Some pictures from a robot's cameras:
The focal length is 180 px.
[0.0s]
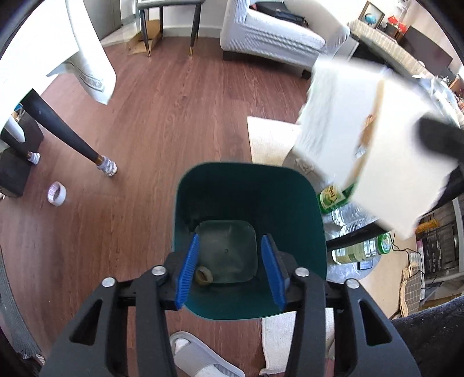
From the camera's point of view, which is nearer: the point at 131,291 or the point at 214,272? the point at 131,291
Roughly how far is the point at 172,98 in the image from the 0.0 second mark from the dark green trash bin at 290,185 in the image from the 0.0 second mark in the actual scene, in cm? 66.7 centimetres
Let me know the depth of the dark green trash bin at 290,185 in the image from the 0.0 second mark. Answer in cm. 30.6 centimetres
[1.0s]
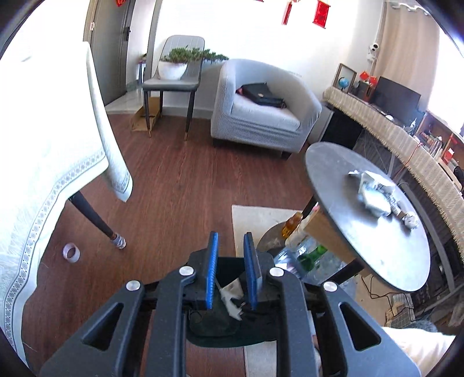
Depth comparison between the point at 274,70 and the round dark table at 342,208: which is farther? the point at 274,70
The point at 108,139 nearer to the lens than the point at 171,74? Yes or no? yes
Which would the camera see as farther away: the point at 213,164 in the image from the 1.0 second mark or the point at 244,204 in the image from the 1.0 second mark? the point at 213,164 in the image from the 1.0 second mark
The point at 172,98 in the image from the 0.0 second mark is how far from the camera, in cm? 68.9 centimetres
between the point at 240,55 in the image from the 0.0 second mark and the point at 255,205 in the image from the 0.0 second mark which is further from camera the point at 240,55 in the image from the 0.0 second mark
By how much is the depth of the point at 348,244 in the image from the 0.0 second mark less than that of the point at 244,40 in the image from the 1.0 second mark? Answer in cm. 83.2 centimetres
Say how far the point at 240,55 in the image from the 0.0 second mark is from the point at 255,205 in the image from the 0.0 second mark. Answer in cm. 109.8 centimetres
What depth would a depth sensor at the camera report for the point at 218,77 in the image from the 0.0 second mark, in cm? 80.6 centimetres
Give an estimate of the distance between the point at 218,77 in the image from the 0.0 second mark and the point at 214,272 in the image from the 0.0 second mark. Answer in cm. 90.0 centimetres
